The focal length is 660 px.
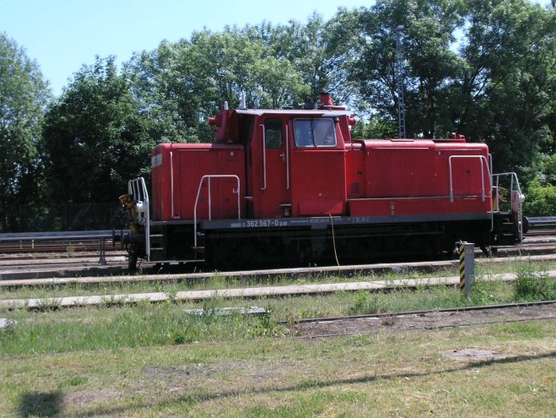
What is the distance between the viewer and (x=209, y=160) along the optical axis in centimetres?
1506

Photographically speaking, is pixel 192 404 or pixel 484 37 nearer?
pixel 192 404

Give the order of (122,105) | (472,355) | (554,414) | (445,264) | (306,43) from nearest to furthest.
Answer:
1. (554,414)
2. (472,355)
3. (445,264)
4. (122,105)
5. (306,43)

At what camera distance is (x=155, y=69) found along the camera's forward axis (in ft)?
139

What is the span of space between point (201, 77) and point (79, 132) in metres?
7.60

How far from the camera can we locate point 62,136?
112 ft

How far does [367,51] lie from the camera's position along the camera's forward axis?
36.9 m

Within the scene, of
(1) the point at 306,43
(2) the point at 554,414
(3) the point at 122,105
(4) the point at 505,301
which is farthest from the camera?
(1) the point at 306,43

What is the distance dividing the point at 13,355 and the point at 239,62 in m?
31.3

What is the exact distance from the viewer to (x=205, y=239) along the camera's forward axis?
14.9 meters

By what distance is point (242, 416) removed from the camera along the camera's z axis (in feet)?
16.7

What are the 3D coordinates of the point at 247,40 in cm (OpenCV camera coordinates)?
(-182, -1007, 3949)

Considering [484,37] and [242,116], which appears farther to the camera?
[484,37]

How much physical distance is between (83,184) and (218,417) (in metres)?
30.3

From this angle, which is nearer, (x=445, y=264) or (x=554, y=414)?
(x=554, y=414)

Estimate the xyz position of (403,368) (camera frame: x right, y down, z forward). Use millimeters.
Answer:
(1189, 1505, 6313)

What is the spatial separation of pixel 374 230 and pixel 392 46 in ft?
74.9

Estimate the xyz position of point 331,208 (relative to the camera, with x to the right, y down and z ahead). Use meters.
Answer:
(1.25, -0.02, 15.28)

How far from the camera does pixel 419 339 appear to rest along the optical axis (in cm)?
766

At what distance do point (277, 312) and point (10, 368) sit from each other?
402 centimetres

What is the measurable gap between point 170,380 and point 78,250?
18.8 metres

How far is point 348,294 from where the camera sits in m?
11.6

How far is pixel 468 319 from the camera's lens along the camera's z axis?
9.11m
